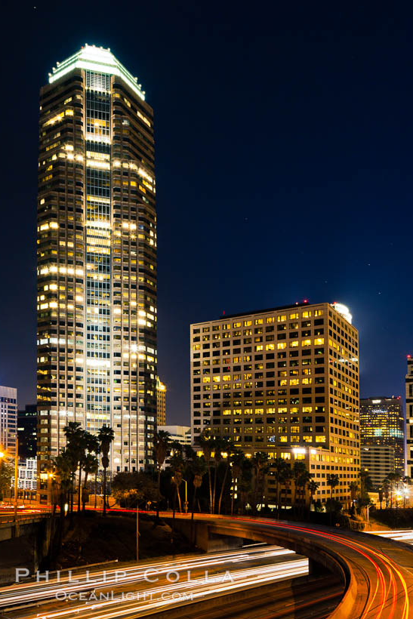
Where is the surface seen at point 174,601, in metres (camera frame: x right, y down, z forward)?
(-3.39, 31.19, 57.21)

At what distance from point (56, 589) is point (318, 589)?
3029 centimetres

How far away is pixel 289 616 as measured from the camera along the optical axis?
53932 mm

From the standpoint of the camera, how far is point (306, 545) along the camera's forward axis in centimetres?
7231

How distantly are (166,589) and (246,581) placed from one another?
10997mm

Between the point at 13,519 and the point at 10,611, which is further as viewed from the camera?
the point at 13,519

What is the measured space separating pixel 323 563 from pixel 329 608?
12.1 metres

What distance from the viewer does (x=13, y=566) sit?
253ft

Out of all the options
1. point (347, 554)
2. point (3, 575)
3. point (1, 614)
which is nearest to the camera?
point (1, 614)

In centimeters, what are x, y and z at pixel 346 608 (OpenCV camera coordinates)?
(1022, 2192, 3927)

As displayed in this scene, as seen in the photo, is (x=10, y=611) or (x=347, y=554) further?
(x=347, y=554)

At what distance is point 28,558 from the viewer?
78.4 meters

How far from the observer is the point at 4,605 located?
5464 cm

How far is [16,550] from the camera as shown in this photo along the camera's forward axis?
258ft

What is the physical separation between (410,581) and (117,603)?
95.5 feet

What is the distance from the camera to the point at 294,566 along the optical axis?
79.0m

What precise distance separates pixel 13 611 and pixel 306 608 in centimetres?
2930

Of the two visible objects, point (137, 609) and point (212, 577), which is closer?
point (137, 609)

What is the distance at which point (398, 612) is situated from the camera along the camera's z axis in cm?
3895

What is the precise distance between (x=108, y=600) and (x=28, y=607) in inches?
328

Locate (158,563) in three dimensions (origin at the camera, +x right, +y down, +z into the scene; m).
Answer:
(-6.96, 37.15, 78.26)

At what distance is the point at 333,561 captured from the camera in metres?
61.7

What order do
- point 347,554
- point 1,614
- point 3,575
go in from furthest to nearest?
1. point 3,575
2. point 347,554
3. point 1,614
